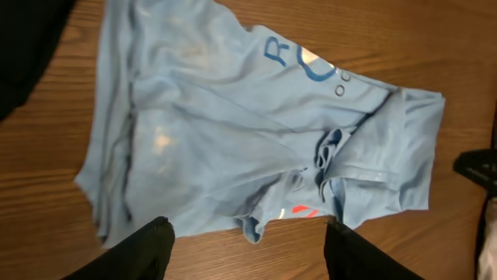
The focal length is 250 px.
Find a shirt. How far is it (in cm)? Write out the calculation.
Pixel: (218, 132)
Endpoints: (260, 26), (260, 239)
Size in pixels = 239 - 26 = 213 px
Physical size ≈ 23.1 cm
Depth = focal length × physical size / size in pixels = 250 × 23.1 / 213 = 27.1 cm
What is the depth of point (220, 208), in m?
0.270
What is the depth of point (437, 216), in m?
0.439
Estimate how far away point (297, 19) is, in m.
0.309
